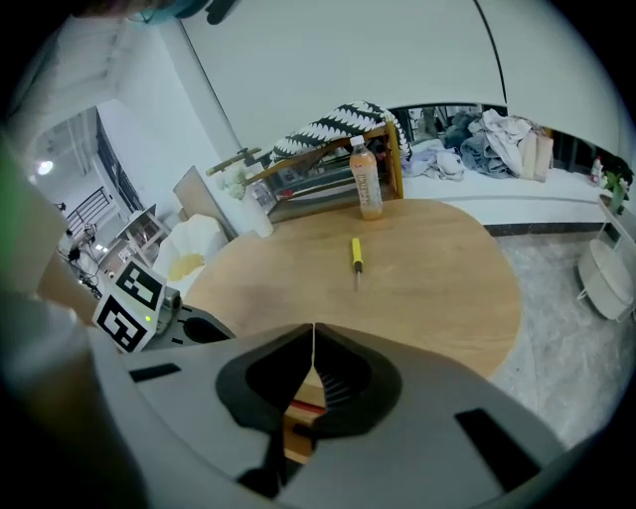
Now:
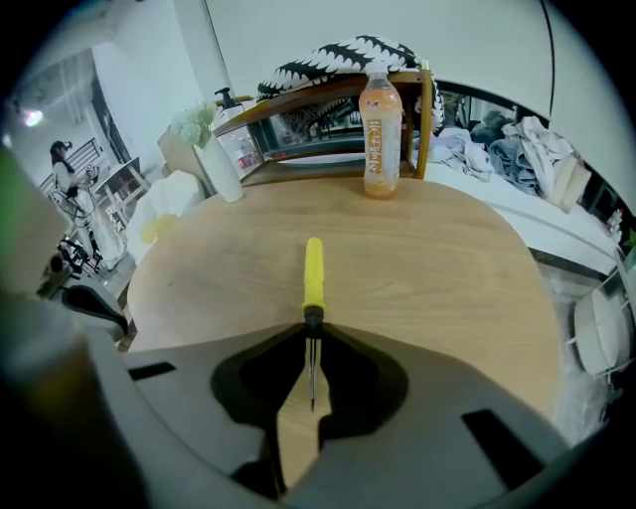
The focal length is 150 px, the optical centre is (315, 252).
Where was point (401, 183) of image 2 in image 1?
[386, 205]
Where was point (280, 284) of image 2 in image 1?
[323, 280]
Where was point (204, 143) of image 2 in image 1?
[242, 196]
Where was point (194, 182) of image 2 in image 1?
[214, 223]
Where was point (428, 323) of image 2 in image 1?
[409, 281]
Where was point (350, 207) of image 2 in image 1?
[355, 229]
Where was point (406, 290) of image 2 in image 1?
[394, 268]
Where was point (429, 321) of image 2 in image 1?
[409, 280]
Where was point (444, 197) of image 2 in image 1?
[417, 208]
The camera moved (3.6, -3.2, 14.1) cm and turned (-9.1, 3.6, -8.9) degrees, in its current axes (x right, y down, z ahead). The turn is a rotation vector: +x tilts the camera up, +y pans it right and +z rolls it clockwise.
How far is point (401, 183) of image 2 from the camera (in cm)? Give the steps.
Same point in image 1: (386, 205)
Lens distortion: too large to triangulate
Depth by eye ~ 29.4 cm
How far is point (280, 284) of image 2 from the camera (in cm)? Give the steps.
Same point in image 1: (323, 280)
Lens distortion: small
Without the rotation = (323, 280) rotated by (9.1, -3.6, 8.9) degrees = (311, 256)
Disparity in x = 311 - 280 = 31 px
Pixels from centre = 311 - 315 = -4 px
Depth = (focal length * move right - pixels from centre * move ahead) / disparity = (150 * 3.6 - (-4) * 14.1) / 31 = (540 - (-56.4)) / 31 = 596.4 / 31 = 19.2 cm
